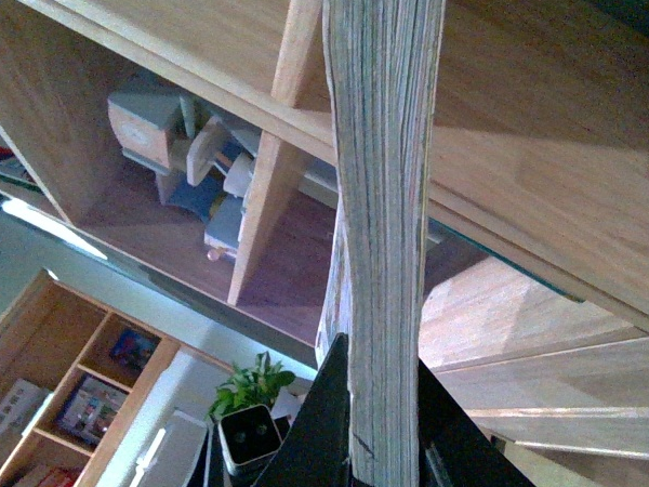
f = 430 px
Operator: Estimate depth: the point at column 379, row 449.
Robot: 2.7 in.
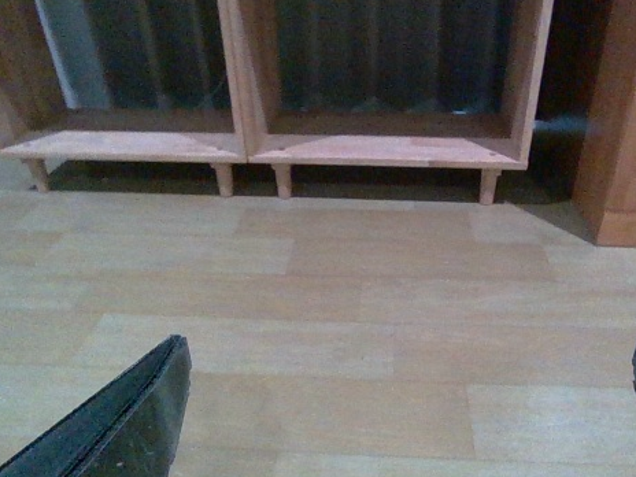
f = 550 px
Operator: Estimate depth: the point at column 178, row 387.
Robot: 3.8 in.
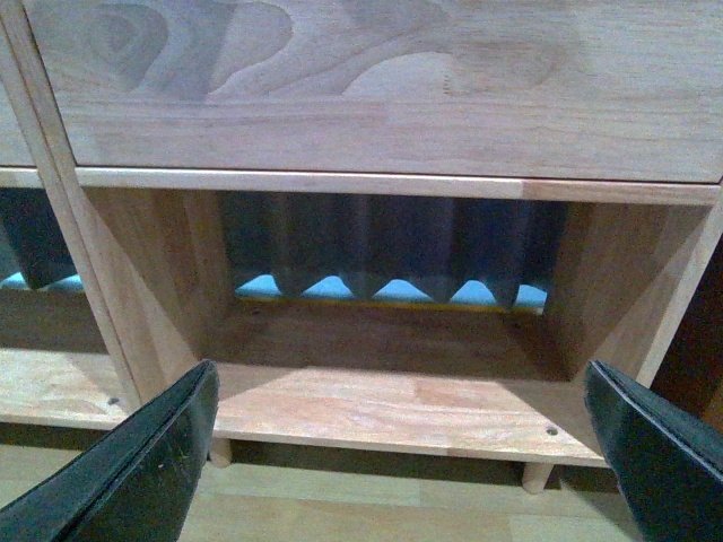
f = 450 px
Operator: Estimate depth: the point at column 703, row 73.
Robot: 12.5 in.
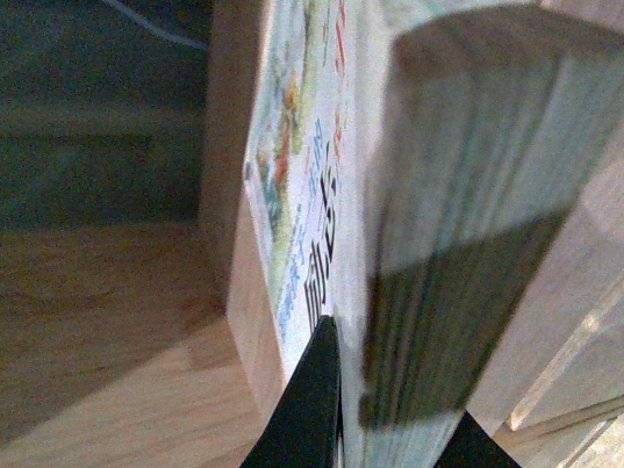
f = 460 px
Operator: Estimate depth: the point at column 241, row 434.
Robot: 12.0 in.
